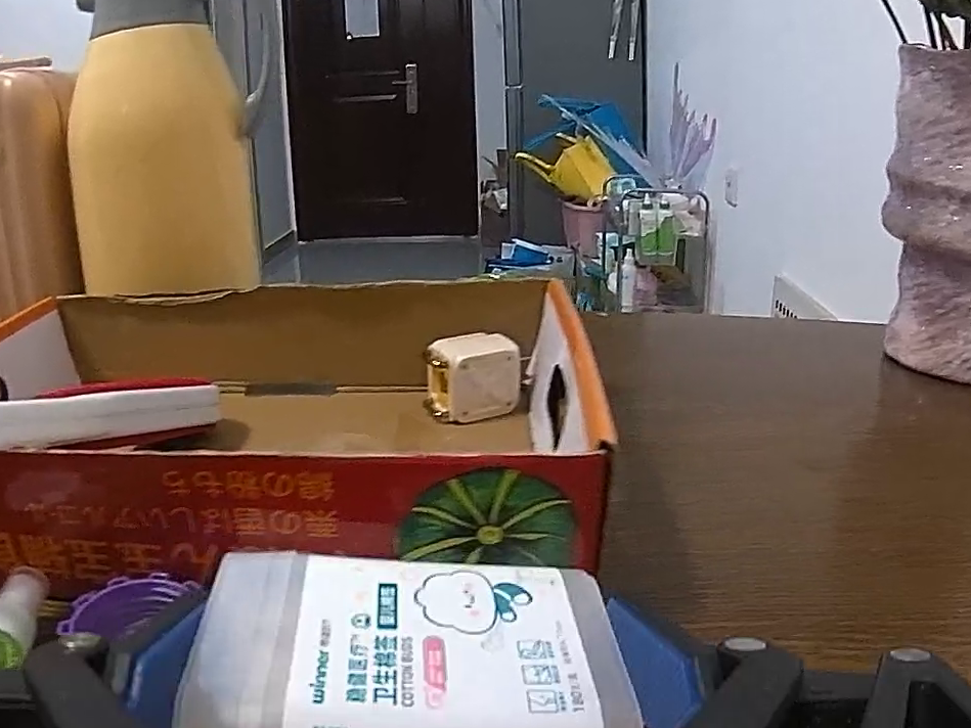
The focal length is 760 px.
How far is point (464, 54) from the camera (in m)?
4.176
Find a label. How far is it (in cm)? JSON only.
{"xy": [438, 685], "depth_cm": 11.4}
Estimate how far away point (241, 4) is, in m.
3.683
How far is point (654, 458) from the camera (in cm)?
37.6
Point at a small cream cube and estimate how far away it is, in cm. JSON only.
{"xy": [477, 366], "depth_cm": 40.7}
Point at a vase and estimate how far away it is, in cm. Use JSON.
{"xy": [966, 205], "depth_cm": 39.9}
